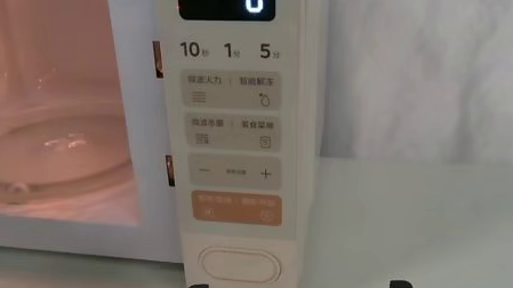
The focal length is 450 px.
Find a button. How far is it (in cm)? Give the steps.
Location: (241, 266)
Opposite edges: (199, 262), (280, 269)
Size in the image = sqrt((280 - 199)^2 + (269 - 262)^2) = 81 px
Actual size ≈ 5.6 cm
Distance from the camera = focal length * actual size / size in the image = 450 * 5.6 / 81 = 31.1 cm
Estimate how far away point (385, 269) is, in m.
0.373
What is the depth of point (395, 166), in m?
0.542
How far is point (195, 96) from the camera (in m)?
0.262
